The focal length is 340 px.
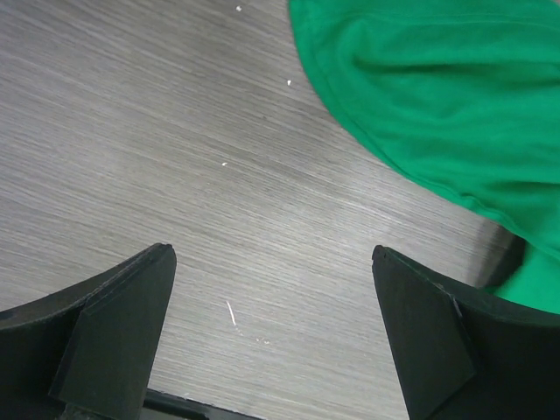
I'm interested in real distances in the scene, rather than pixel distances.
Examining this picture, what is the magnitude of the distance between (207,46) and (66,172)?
0.135m

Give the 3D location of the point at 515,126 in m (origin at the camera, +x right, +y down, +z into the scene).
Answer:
(0.166, -0.060, 0.240)

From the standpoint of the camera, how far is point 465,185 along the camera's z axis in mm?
255

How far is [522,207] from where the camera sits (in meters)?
0.251

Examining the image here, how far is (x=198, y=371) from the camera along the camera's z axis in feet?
0.994

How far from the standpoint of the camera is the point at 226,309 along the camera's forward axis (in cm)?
28.6

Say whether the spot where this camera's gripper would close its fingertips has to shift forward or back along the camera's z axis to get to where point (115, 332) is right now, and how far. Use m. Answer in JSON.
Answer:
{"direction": "back", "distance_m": 0.054}

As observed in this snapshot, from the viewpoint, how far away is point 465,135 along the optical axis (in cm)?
24.4

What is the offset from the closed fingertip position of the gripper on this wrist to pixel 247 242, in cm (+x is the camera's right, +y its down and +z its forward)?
(-2.3, 0.6, 12.0)

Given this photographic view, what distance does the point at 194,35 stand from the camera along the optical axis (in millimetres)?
223

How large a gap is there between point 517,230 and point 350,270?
0.126m

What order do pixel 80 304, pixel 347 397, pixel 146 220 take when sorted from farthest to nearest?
1. pixel 347 397
2. pixel 146 220
3. pixel 80 304

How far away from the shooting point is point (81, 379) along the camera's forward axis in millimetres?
79

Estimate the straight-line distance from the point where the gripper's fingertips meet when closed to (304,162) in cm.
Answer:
11.8

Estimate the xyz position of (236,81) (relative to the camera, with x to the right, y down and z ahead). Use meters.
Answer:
(-0.030, -0.088, 0.233)

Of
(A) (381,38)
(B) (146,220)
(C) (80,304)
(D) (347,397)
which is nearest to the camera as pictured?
(C) (80,304)

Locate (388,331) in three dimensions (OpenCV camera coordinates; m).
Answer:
(0.041, 0.045, 0.129)

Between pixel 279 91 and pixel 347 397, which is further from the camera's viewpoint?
pixel 347 397

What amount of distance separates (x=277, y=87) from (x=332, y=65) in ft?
0.128

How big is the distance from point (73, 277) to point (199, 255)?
102 millimetres

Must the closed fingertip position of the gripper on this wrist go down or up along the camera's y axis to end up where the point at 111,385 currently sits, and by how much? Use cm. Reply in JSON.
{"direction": "down", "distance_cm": 3.0}

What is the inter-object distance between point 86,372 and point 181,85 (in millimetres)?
197

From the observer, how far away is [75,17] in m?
0.216

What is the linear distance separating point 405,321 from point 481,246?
0.208m

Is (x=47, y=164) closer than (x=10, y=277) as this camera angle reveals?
Yes

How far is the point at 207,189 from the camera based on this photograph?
255 mm
